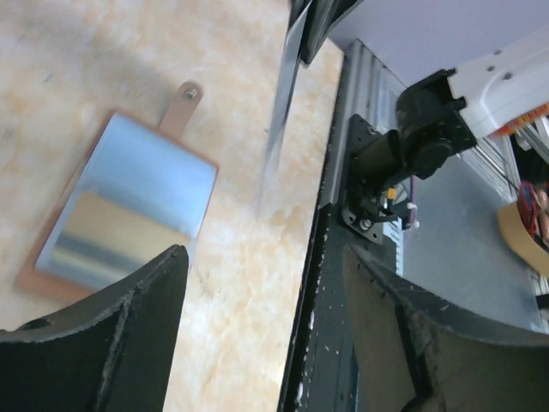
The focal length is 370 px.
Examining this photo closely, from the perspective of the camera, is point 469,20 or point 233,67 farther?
point 469,20

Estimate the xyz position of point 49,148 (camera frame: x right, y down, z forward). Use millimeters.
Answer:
(-160, -41, 257)

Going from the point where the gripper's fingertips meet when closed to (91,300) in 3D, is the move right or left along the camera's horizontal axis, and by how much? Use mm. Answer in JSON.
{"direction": "left", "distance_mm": 40}

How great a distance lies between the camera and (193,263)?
29.3cm

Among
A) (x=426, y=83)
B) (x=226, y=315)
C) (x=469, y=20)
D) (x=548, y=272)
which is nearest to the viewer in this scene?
(x=226, y=315)

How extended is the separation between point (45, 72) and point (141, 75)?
8.1 cm

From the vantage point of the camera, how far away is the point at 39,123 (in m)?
0.26

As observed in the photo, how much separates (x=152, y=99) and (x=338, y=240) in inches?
9.44

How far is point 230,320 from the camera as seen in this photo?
0.29 meters

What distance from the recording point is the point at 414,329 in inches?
3.08

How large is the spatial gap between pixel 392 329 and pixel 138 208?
0.728ft

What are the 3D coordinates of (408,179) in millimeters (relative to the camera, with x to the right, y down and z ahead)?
(204, -40, 570)

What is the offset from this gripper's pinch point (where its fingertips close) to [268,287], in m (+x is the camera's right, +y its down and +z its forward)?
(-0.001, 0.053, 0.182)

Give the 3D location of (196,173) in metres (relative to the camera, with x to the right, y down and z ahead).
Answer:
(-0.066, -0.027, 0.313)

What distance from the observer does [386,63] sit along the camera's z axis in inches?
27.64

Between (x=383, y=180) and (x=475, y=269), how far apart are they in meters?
0.27

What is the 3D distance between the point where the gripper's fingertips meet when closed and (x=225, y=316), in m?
0.16

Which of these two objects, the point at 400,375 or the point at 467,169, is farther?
the point at 467,169

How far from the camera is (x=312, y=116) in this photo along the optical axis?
48.6 cm

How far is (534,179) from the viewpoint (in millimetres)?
1339

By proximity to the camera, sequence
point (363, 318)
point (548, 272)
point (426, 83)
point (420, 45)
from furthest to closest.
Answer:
point (548, 272), point (420, 45), point (426, 83), point (363, 318)

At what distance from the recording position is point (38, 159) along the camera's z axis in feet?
0.82

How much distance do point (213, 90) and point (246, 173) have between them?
98 millimetres

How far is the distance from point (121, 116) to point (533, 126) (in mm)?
1360

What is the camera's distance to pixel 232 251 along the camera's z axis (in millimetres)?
321

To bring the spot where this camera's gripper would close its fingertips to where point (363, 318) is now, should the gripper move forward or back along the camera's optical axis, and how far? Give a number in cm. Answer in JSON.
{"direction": "back", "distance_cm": 3.2}

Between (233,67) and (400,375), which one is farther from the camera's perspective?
(233,67)
